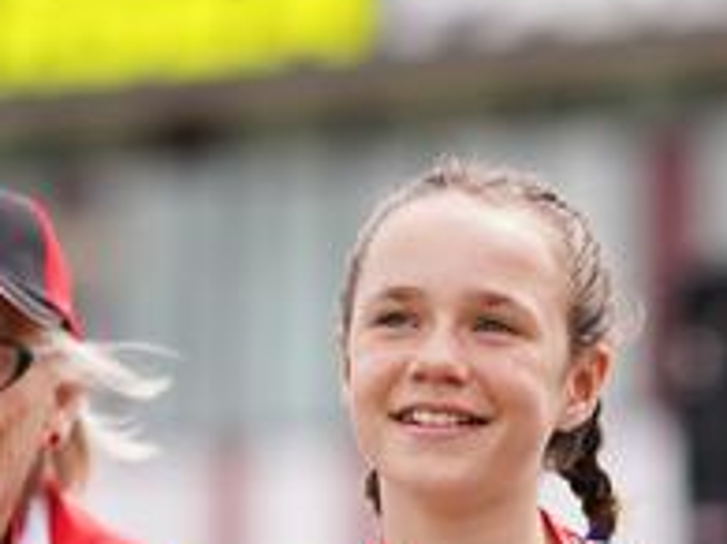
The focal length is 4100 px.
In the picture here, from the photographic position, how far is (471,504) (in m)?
4.61

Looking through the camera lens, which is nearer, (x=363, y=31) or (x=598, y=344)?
(x=598, y=344)

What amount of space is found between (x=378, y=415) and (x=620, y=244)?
24.9 m

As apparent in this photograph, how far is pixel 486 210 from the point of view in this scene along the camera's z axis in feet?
15.4

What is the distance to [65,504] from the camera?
5.44m

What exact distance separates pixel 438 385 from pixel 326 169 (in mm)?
26215

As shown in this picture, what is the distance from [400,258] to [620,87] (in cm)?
2471

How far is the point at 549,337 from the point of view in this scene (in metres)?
4.65

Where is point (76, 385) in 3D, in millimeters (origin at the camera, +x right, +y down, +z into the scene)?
(-378, 150, 5415)

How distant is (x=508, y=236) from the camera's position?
4.66 metres

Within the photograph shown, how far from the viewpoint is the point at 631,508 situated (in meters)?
5.06

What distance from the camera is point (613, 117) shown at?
96.5ft

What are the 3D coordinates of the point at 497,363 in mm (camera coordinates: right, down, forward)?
(150, 102, 4575)

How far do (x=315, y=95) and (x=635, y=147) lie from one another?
236 centimetres

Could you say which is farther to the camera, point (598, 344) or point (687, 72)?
point (687, 72)

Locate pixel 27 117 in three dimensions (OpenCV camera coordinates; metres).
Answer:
(-2.49, -1.15, 30.61)

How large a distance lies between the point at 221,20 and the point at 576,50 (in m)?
2.39

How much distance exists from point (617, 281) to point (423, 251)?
369 mm

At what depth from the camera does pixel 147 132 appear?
31.2 metres

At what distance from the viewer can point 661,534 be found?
55.7 feet
